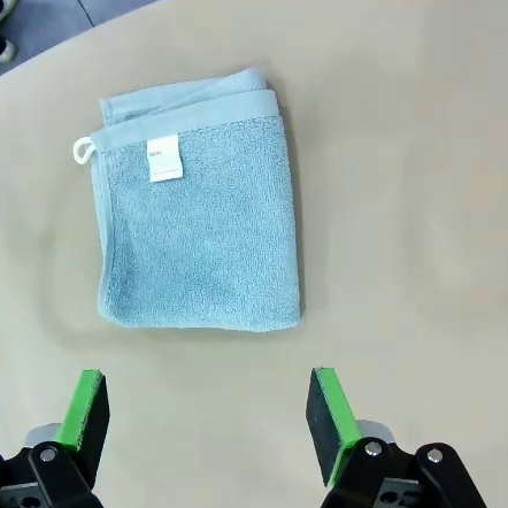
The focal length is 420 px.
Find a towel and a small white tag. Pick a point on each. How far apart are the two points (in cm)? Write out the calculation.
Towel: pixel (192, 177), depth ≈ 31.4 cm
Small white tag: pixel (164, 162), depth ≈ 32.0 cm
Gap in the image plane ≈ 2.6 cm
Depth gap = 32.0 − 31.4 = 0.6 cm
Straight-line distance = √(gap in the image plane² + depth gap²) = √(2.6² + 0.6²) = 2.7 cm
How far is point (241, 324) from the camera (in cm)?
31.2
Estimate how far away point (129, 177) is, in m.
0.345
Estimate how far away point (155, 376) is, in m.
0.397
